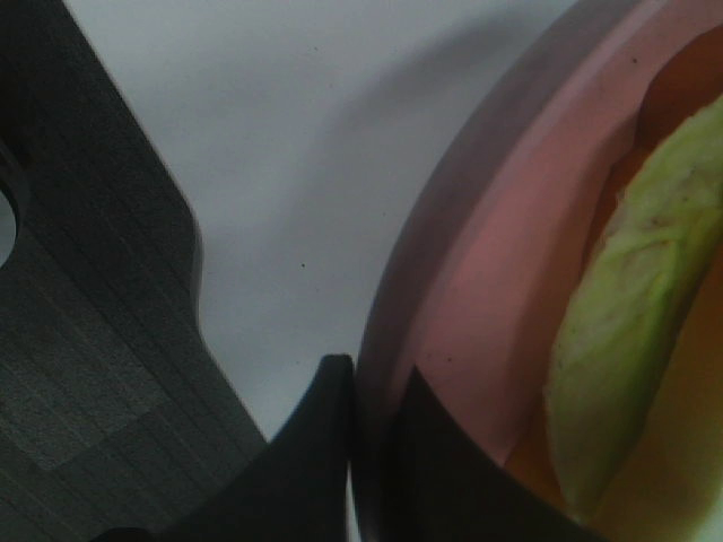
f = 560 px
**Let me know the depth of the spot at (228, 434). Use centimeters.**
It's roughly 119.9 cm from the lens.

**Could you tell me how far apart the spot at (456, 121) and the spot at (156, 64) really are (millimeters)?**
My estimate is 126 mm.

